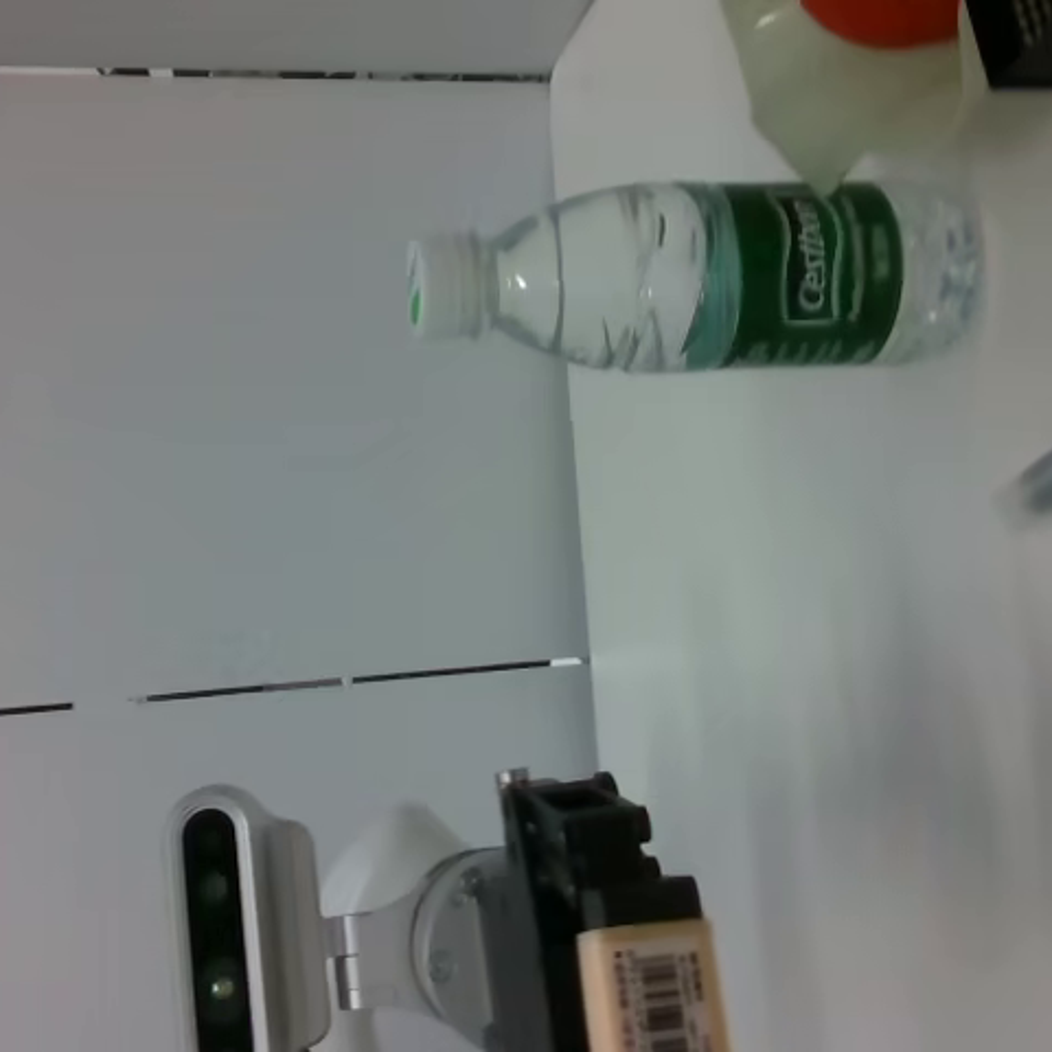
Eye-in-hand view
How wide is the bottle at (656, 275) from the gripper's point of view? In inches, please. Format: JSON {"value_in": 2.2}
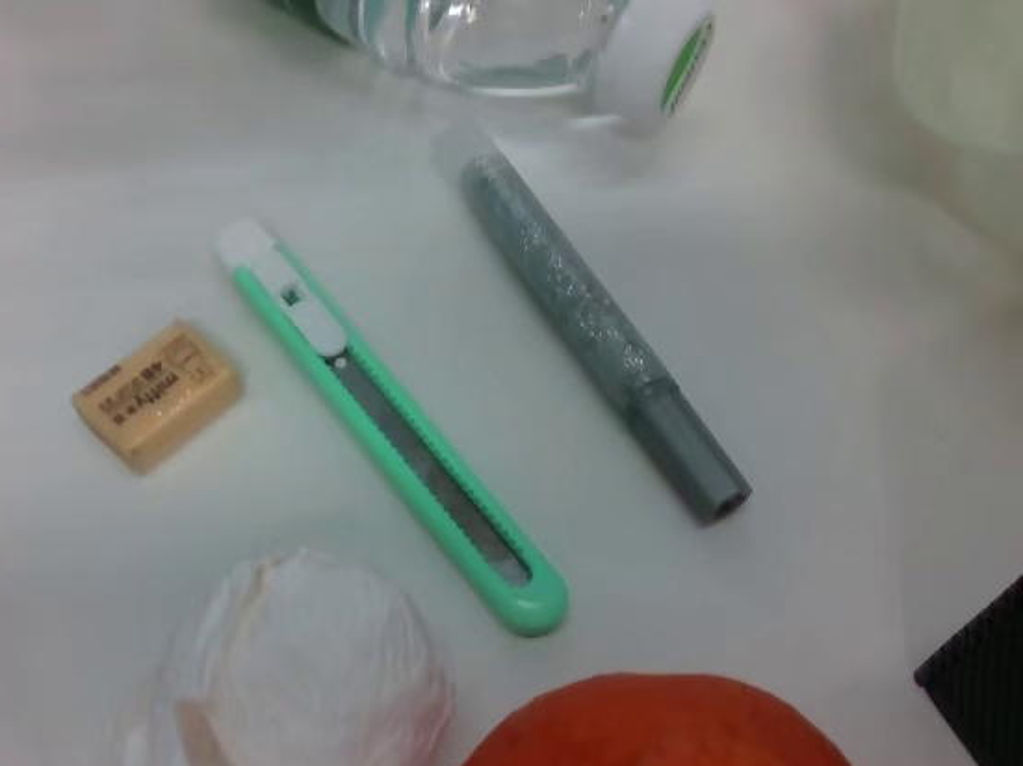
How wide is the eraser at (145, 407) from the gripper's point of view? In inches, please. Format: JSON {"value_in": 1.3}
